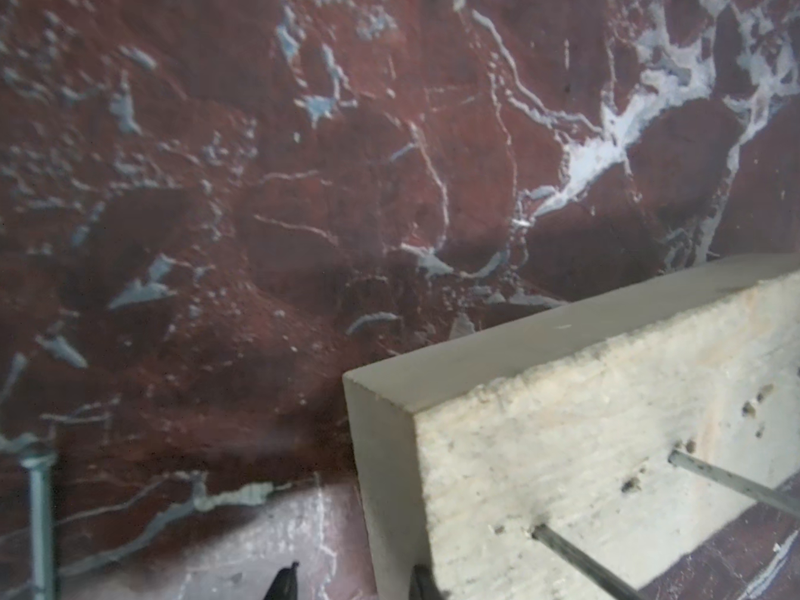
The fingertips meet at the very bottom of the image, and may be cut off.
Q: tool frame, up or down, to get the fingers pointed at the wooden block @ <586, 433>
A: up
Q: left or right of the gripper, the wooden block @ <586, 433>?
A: right
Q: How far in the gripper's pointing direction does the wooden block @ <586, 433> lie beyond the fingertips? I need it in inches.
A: roughly 0.9 inches
